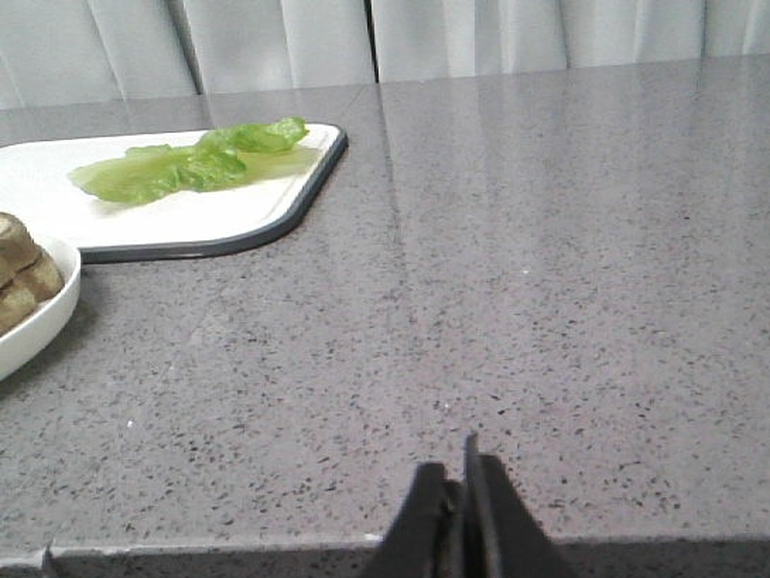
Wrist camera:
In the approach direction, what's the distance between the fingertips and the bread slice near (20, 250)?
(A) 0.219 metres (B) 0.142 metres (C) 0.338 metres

A

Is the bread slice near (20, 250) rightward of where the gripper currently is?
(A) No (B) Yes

A

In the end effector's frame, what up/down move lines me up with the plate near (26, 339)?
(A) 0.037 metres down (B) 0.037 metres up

A

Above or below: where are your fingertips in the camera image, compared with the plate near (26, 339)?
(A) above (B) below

B

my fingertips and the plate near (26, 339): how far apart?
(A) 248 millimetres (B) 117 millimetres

A

